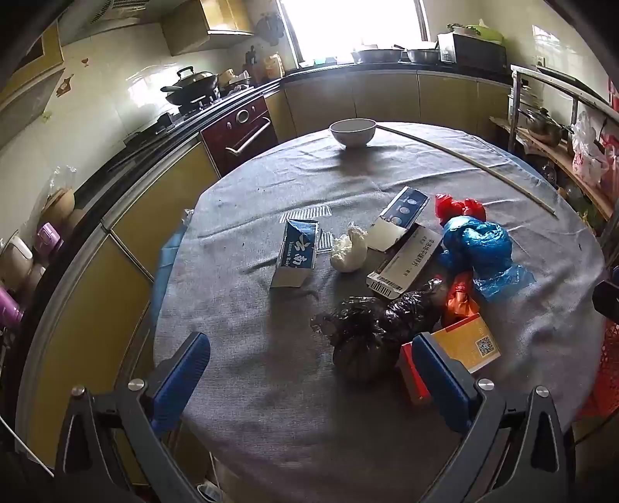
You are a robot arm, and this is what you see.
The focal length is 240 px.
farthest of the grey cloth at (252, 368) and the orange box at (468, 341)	the grey cloth
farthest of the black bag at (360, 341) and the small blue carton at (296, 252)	the small blue carton
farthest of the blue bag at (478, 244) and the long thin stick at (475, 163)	the long thin stick
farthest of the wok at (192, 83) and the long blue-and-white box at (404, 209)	the wok
